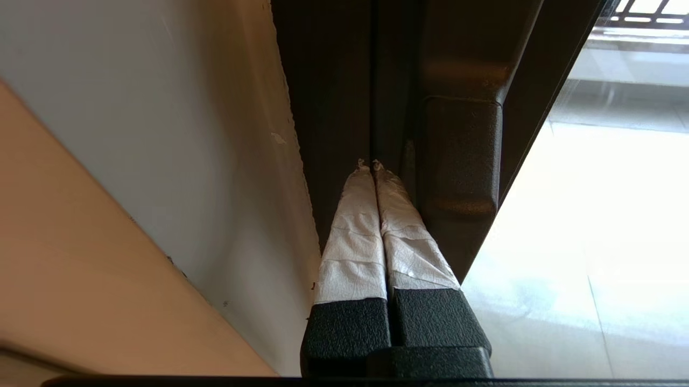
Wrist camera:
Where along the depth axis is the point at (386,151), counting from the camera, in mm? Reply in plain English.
The point at (386,151) sits 292 mm from the camera.
